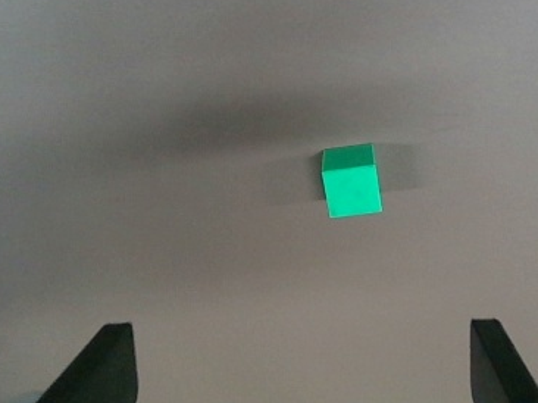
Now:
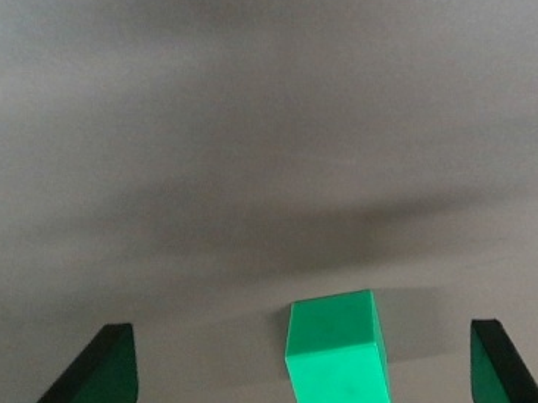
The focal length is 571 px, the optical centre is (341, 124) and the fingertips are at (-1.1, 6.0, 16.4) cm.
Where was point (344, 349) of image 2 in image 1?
[356, 168]
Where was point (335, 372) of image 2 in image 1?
[350, 182]
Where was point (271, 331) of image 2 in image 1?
[306, 167]
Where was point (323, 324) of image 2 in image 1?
[342, 158]
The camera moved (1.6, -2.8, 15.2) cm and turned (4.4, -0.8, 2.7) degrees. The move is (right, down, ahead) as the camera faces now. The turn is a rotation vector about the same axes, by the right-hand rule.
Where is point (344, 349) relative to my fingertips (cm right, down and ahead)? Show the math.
In image 1: (356, 168)
Lens distortion: small
With the camera's turn undone = (356, 168) rotated by (-4.4, 0.8, -2.7) degrees = (367, 212)
Disparity in y = 212 - 349 = -137 px
Pixels from centre = 212 - 124 = 88 px
Depth = (focal length * move down - pixels from centre * move ahead) / disparity = (571 * (-2.8) - 88 * 15.2) / (-137) = (-1598.8 - 1337.6) / (-137) = -2936.4 / (-137) = 21.4 cm
Right of the camera = (x - centre x) * depth / focal length = (344 - 341) * 21.4 / 571 = 0.1 cm
Down from the camera = (y - centre y) * depth / focal length = (349 - 124) * 21.4 / 571 = 8.4 cm
From the fingertips = (right, down, depth) - fingertips = (0.1, 8.4, 21.4) - (-1.1, 6.0, 16.4) = (1.2, 2.4, 5.0) cm
If I closed now, would that point be between the fingertips? no
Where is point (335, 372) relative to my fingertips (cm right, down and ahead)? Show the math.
In image 1: (350, 182)
Lens distortion: small
With the camera's turn undone = (350, 182) rotated by (-4.4, 0.8, -2.7) degrees = (362, 226)
Disparity in y = 226 - 372 = -146 px
Pixels from centre = 226 - 124 = 102 px
Depth = (focal length * move down - pixels from centre * move ahead) / disparity = (571 * (-2.8) - 102 * 15.2) / (-146) = (-1598.8 - 1550.4) / (-146) = -3149.2 / (-146) = 21.6 cm
Right of the camera = (x - centre x) * depth / focal length = (335 - 341) * 21.6 / 571 = -0.2 cm
Down from the camera = (y - centre y) * depth / focal length = (372 - 124) * 21.6 / 571 = 9.4 cm
From the fingertips = (right, down, depth) - fingertips = (-0.2, 9.4, 21.6) - (-1.1, 6.0, 16.4) = (0.9, 3.4, 5.2) cm
If I closed now, would that point be between the fingertips? no
